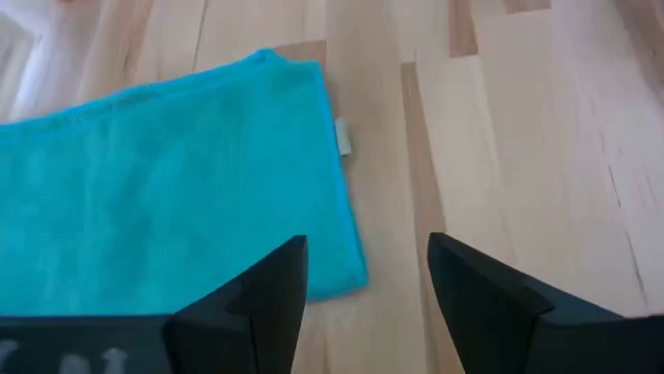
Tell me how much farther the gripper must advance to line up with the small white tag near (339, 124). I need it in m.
0.096 meters.
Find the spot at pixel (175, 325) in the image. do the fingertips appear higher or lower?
Higher.
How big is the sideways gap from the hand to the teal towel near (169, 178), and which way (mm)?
105 millimeters to the left.
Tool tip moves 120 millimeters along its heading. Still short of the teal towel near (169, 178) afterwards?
No.
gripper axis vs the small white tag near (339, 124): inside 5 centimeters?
Yes.
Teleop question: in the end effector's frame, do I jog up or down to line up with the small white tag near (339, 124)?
Up.
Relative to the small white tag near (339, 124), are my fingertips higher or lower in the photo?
Lower.
